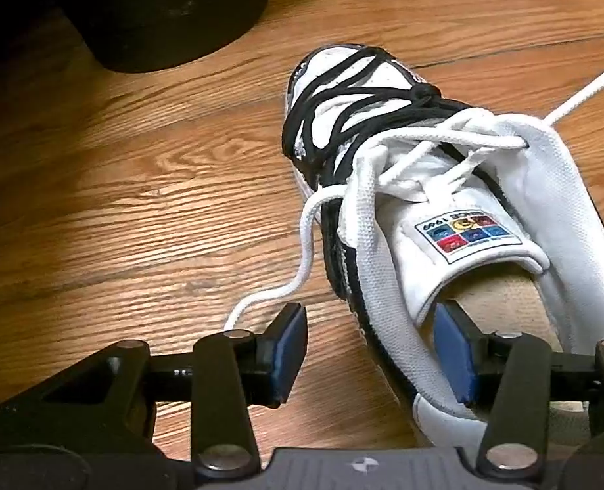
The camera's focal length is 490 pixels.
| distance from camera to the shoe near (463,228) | 16 centimetres |
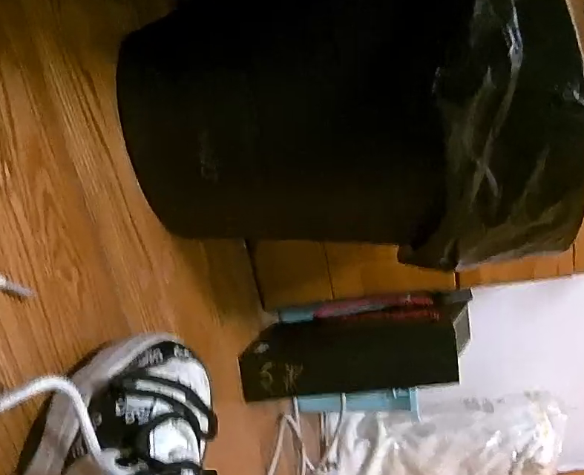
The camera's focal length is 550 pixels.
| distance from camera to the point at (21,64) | 26 centimetres |
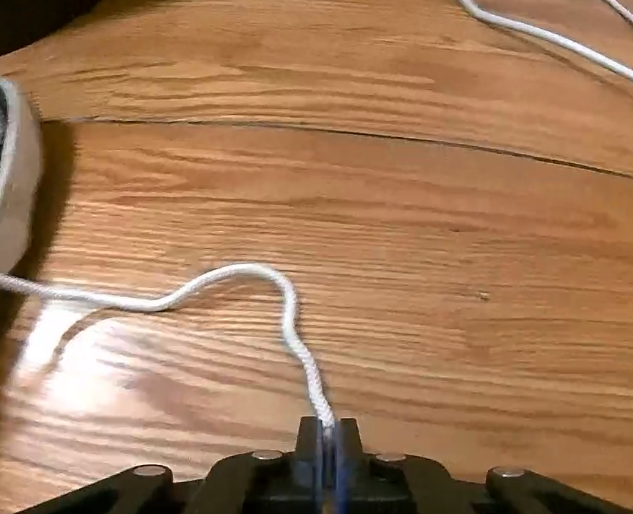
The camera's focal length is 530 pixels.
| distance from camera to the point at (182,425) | 17 centimetres |
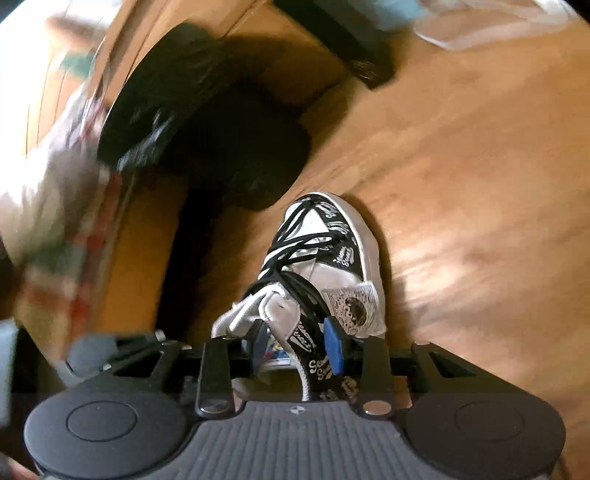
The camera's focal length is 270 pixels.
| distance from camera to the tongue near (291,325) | 16 centimetres |
